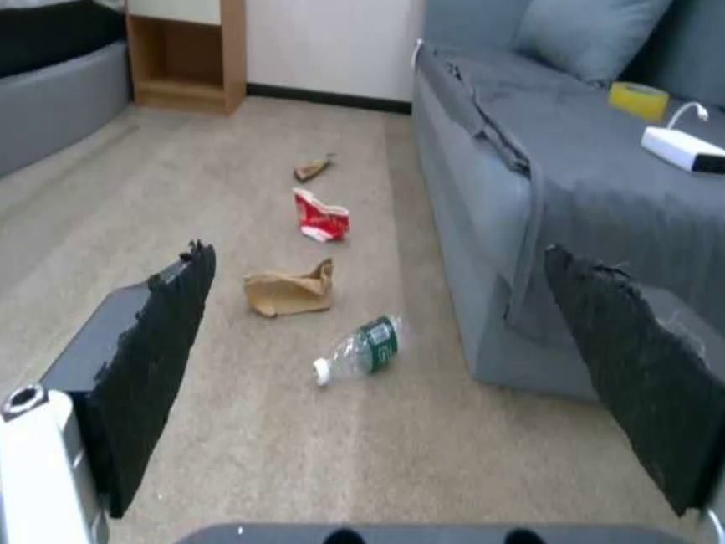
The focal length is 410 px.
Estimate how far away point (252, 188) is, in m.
1.253
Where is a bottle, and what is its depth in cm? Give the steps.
Location: (359, 349)
Edge pixels: (314, 376), (399, 333)
Size in pixels = √((399 - 314)² + (376 - 333)²) = 95 px
Real size ≈ 15.9 cm
Depth = focal length × real size / size in pixels = 410 × 15.9 / 95 = 68.6 cm
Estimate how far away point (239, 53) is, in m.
1.871
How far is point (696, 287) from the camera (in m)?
0.575
